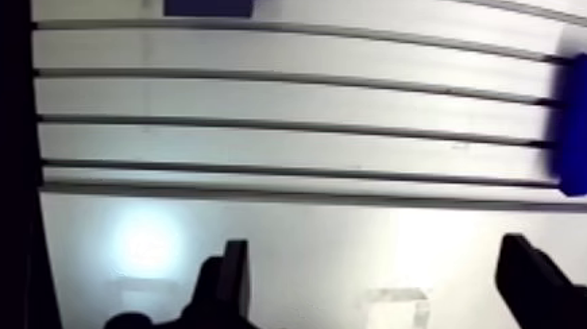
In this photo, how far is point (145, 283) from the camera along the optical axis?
574 millimetres

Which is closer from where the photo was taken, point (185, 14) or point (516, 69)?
point (185, 14)

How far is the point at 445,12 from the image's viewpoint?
496 millimetres

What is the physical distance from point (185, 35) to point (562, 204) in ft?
1.587

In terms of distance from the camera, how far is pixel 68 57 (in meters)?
0.486

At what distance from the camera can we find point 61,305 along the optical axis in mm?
577

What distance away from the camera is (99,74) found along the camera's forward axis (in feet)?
1.639

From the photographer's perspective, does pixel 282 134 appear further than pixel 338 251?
No

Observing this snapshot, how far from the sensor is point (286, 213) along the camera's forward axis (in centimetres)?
55.5

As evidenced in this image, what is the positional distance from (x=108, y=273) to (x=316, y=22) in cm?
36.1

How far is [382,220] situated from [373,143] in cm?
8.9

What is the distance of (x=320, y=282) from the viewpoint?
591 millimetres

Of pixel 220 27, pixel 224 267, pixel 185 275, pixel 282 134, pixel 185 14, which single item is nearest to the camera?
pixel 224 267

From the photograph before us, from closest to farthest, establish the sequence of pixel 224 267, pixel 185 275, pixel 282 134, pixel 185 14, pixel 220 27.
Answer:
pixel 224 267, pixel 185 14, pixel 220 27, pixel 282 134, pixel 185 275

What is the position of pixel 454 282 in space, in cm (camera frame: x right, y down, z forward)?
(19.8, 14.4, 60.5)

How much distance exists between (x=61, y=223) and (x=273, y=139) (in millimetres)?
256

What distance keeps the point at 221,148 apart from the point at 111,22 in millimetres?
174

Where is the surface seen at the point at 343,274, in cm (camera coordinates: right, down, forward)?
(5.8, 12.7, 58.9)

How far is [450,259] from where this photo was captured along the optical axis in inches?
23.29

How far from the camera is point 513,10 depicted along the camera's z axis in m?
0.502

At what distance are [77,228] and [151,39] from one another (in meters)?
0.226

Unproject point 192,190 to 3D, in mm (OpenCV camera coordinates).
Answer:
(-108, 28, 546)

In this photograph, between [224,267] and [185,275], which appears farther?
[185,275]
